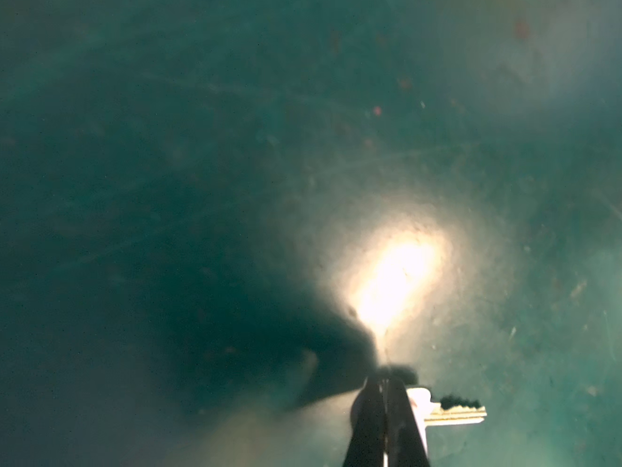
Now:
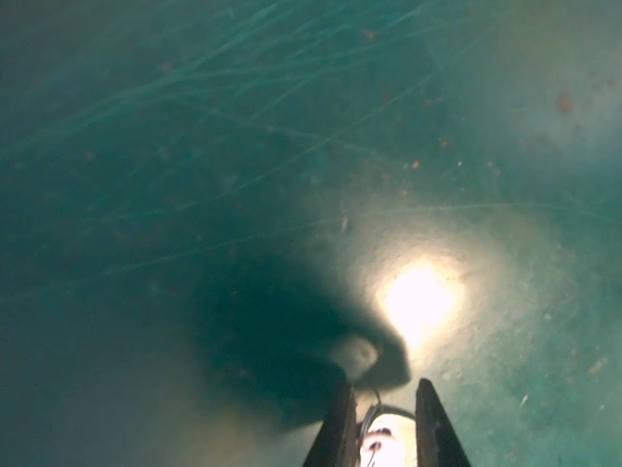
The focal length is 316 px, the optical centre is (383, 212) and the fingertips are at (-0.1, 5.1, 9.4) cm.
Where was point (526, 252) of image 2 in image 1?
[499, 188]
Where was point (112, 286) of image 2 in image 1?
[67, 283]
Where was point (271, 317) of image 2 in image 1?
[249, 290]
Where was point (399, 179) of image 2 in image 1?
[362, 128]
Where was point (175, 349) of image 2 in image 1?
[152, 338]
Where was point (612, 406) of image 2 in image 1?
[594, 324]
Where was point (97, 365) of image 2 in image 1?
[67, 369]
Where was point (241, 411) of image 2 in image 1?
[236, 390]
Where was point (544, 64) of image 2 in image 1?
out of view
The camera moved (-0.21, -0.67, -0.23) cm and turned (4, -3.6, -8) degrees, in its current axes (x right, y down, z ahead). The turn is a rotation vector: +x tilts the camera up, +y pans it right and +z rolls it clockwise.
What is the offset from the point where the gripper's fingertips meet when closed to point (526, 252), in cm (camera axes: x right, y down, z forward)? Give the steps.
Match in image 1: (499, 188)
Lens distortion: small, but non-square pixels can throw off triangulation
Depth ≈ 10.7 cm
Right of the camera ≈ 4.8 cm
Down from the camera ≈ 1.2 cm
Offset = (right, down, depth) − fingertips = (4.8, 1.2, 10.7) − (-0.1, 5.1, 9.4) = (4.9, -3.9, 1.3) cm
Would closing now pinch that exact spot? no
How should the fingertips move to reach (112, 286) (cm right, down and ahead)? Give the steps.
Match in image 1: (67, 283)
Lens distortion: small
Corrected for the turn = (67, 283) rotated by (-4, 3.6, 8) degrees = (93, 260)
Parallax in y = 260 − 286 = -26 px
Pixels from centre = 260 − 212 = 48 px
Depth = (focal length × move down − pixels from centre × move ahead) / parallax = (316 × (-0.67) − 48 × (-0.23)) / (-26) = (-211.72 − (-11.04)) / (-26) = -200.68 / (-26) = 7.7 cm
Right of the camera ≈ -6.6 cm
Down from the camera ≈ 1.6 cm
Offset = (right, down, depth) − fingertips = (-6.6, 1.6, 7.7) − (-0.1, 5.1, 9.4) = (-6.5, -3.5, -1.7) cm
Would closing now pinch that exact spot? no
